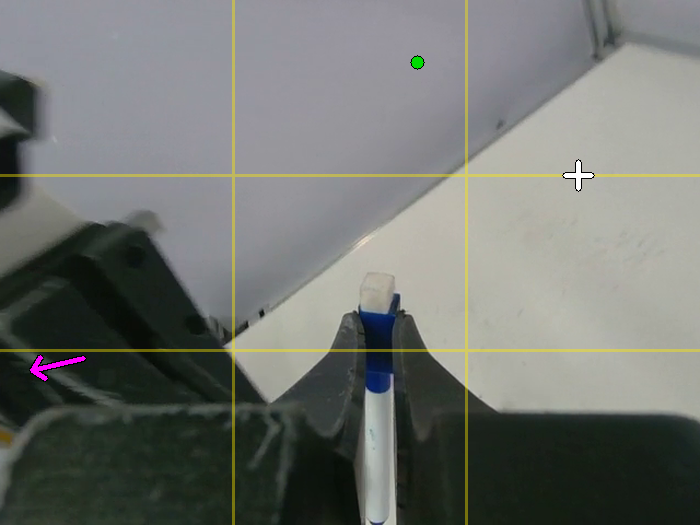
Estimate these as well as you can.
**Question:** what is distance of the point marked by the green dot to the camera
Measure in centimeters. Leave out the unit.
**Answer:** 62.3

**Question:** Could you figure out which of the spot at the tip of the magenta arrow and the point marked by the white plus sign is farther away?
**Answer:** point marked by the white plus sign

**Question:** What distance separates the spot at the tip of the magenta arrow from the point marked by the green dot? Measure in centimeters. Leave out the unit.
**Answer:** 59.1

